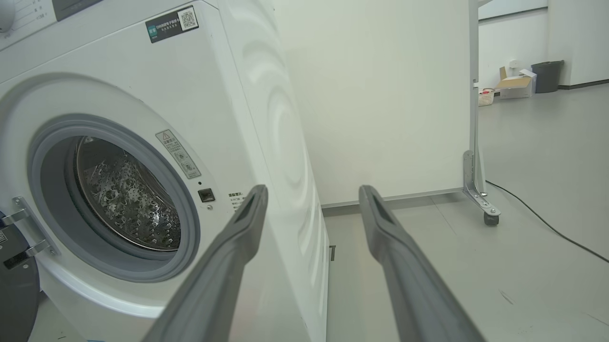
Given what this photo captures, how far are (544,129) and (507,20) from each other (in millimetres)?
2664

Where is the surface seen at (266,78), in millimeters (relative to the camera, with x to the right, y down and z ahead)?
(-68, -203, 422)

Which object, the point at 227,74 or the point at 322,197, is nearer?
the point at 227,74

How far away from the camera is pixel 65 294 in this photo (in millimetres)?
470

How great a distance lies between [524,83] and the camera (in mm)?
3023

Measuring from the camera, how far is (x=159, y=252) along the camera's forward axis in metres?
0.51

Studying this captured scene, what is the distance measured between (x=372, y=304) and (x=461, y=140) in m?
0.67

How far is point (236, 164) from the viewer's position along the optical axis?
308 millimetres

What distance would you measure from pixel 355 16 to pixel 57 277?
103.5 centimetres

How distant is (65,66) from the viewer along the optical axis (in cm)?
28.1

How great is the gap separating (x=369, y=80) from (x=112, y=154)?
0.78 meters

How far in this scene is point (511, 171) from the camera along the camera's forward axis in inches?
42.47

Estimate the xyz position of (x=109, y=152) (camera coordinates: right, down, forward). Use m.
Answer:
(-0.416, -0.081, 0.491)

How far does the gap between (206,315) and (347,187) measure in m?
0.94

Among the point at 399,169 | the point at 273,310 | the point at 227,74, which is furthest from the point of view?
the point at 399,169

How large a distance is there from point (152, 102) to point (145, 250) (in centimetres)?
37.6

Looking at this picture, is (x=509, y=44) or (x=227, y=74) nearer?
(x=227, y=74)

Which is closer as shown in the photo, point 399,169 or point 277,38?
point 277,38

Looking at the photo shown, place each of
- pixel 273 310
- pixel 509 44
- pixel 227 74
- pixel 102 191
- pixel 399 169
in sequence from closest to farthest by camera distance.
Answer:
pixel 227 74
pixel 273 310
pixel 102 191
pixel 399 169
pixel 509 44

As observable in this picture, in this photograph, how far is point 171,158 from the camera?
1.098 feet

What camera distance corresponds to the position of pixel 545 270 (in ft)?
1.88

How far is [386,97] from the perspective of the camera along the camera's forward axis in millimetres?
824

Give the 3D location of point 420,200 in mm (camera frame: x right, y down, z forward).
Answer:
(521, 43, 1034)
